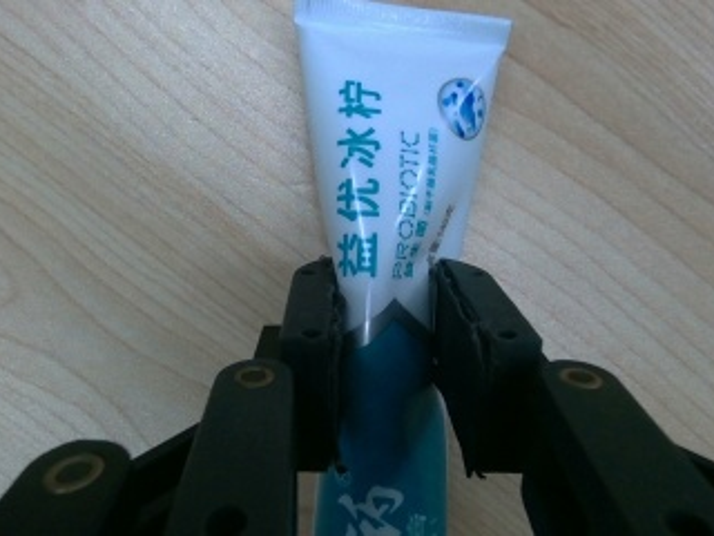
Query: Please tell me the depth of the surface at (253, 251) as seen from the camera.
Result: Around 11.1cm.
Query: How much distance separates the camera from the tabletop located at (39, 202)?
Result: Around 10.7cm.
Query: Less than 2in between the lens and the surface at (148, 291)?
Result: No.
